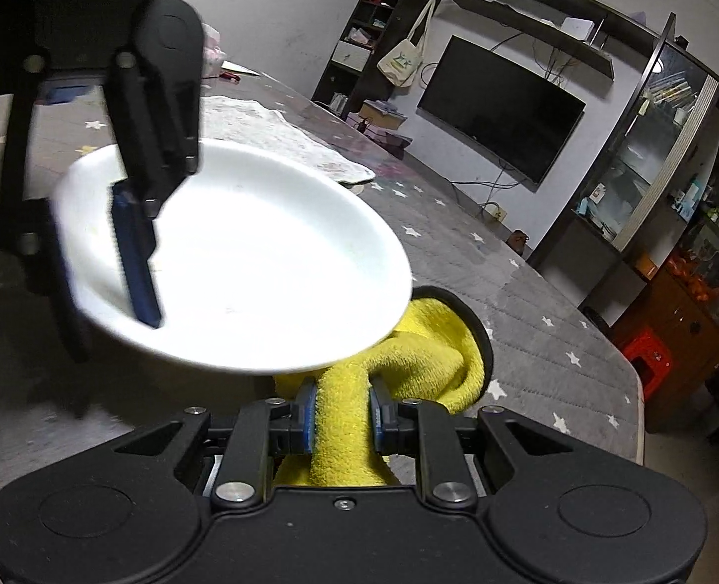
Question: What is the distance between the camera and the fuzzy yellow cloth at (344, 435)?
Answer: 4.3 in

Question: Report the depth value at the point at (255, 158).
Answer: 10.5 in

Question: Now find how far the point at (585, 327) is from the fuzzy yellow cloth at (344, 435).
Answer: 19.3 in

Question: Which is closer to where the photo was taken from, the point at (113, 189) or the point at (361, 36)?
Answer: the point at (113, 189)

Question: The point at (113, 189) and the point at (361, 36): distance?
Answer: 110.6 in

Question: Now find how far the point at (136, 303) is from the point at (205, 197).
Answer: 5.6 in

